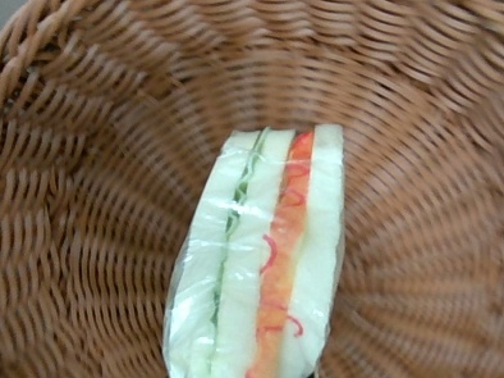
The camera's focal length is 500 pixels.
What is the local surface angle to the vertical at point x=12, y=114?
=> 31°
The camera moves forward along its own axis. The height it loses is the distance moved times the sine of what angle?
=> 80°
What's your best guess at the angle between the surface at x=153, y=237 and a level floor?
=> 4°
